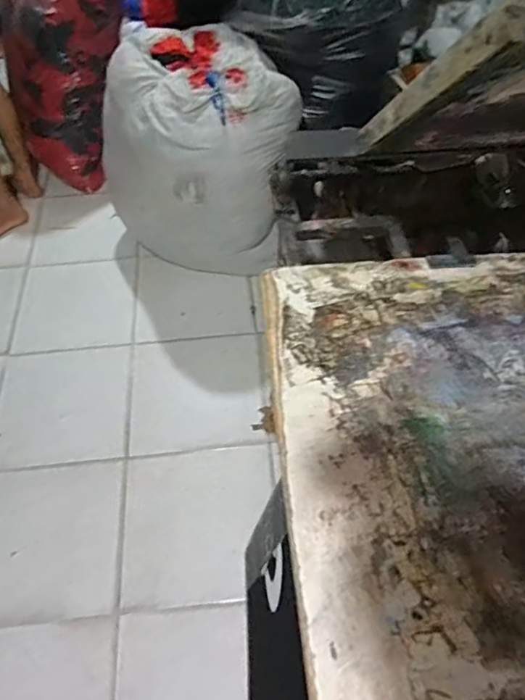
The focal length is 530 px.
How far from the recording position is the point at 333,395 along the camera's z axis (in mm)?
700

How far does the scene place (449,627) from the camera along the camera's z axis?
0.537 meters

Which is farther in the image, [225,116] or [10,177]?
[10,177]

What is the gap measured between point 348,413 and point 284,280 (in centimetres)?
25.0

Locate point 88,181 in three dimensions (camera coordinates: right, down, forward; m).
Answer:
(-0.737, -0.715, 2.230)

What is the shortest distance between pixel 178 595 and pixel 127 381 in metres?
0.658

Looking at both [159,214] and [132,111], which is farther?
[159,214]

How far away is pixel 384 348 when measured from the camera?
744mm

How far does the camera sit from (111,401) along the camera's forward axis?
162.5 cm

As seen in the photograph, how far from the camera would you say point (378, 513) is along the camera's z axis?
60.7 centimetres

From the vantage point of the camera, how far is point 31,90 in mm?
2021

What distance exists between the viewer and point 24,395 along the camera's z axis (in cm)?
162.8

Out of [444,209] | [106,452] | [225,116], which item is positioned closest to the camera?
[444,209]

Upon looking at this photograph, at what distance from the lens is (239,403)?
61.83 inches

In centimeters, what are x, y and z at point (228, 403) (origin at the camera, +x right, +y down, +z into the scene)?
(-10.4, 16.1, 158.4)

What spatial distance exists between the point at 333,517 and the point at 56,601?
0.965 m

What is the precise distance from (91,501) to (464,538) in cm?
105.9

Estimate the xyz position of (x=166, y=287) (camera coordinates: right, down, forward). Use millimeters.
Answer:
(-322, -210, 1762)

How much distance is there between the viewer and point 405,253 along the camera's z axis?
2.986 ft

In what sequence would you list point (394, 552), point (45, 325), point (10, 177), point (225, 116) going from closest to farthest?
point (394, 552) → point (225, 116) → point (45, 325) → point (10, 177)

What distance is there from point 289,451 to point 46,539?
3.121 ft

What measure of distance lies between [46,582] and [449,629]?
3.510 feet

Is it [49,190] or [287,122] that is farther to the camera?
[49,190]
